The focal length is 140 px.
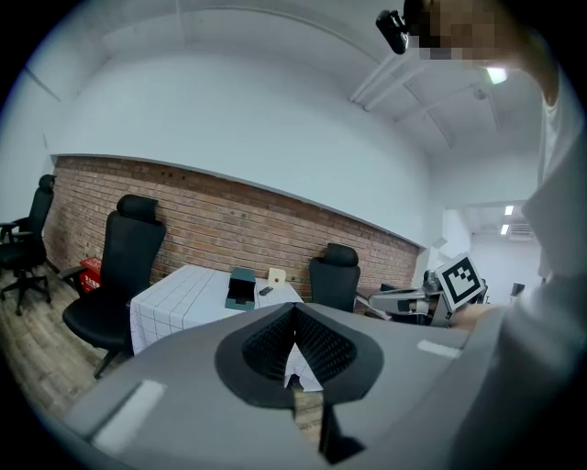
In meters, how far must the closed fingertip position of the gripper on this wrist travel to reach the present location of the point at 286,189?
0.916

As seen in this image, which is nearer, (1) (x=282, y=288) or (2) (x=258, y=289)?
(2) (x=258, y=289)

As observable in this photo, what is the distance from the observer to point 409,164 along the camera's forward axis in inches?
57.84

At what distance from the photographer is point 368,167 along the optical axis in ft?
3.925

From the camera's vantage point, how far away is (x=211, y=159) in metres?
0.782

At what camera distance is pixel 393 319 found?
0.195 meters

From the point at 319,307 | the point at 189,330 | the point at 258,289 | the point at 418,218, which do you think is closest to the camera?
the point at 189,330

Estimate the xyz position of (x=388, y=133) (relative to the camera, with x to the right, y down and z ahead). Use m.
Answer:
(1.226, -1.301, 1.338)

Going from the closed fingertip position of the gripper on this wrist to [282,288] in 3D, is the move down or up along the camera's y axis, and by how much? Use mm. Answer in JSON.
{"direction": "down", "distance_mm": 327}

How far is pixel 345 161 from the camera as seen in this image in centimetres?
110.5

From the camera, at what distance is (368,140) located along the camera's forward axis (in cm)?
120.9

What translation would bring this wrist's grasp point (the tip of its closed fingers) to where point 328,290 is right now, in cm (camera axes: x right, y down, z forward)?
(27.9, 39.8, 94.1)

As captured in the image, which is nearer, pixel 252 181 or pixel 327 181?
pixel 252 181

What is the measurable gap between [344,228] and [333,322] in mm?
1289

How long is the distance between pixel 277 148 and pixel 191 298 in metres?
1.061

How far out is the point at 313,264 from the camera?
1.066m

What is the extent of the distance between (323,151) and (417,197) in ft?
5.175

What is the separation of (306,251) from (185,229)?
3.149 feet

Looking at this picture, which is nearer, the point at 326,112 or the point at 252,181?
the point at 252,181

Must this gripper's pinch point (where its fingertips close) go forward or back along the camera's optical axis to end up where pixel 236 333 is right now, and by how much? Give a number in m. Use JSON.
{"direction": "back", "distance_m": 0.050}

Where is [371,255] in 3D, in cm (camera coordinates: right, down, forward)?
(85.3, 23.2, 139.2)

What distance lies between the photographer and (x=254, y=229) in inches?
40.20

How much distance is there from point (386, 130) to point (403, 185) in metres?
0.753

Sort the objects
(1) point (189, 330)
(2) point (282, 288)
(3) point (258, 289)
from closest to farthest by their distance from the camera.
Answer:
(1) point (189, 330)
(3) point (258, 289)
(2) point (282, 288)

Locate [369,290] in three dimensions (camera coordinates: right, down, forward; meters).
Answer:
(0.805, 0.595, 1.302)

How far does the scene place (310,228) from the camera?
1160mm

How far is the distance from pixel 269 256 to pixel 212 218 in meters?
0.516
